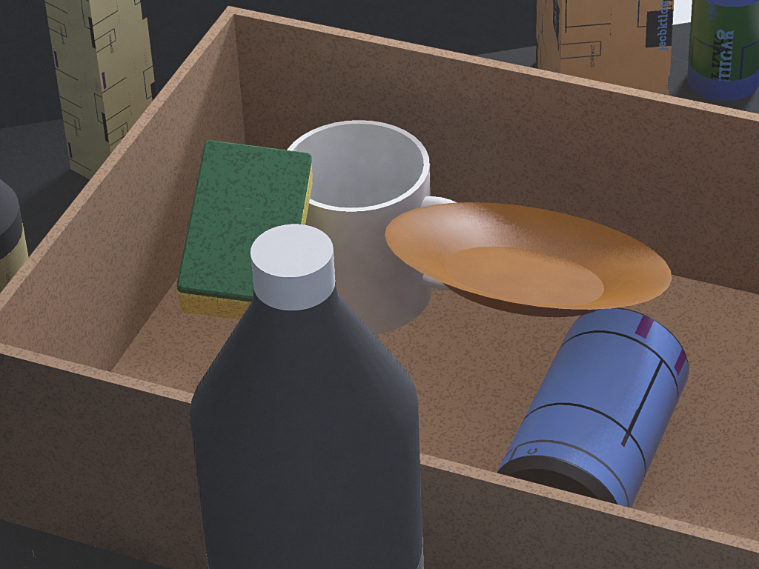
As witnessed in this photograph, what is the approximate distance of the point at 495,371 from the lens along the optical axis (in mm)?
1236

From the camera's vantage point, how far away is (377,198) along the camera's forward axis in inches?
50.94

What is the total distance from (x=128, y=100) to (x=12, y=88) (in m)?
0.46

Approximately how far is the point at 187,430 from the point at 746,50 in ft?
1.63

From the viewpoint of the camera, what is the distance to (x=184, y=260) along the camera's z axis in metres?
1.16

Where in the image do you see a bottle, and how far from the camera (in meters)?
(306,427), 0.850 meters

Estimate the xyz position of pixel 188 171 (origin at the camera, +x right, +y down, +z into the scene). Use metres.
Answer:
(-0.106, -0.063, 1.284)

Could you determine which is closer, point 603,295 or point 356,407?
point 356,407

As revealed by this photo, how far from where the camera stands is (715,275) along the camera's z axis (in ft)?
4.20

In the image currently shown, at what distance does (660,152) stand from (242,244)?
0.778 ft

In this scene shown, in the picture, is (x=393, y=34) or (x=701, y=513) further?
(x=393, y=34)

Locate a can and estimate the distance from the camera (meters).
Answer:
(601,407), 1.119 meters

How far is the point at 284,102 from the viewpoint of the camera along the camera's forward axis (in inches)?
52.02

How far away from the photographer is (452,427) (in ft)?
3.95

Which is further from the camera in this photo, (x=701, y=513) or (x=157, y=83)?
(x=157, y=83)

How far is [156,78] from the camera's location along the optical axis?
1.80 metres

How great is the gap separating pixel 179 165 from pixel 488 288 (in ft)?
0.71

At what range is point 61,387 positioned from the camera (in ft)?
3.56

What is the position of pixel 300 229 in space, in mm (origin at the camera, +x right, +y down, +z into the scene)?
(-29, -20, 846)
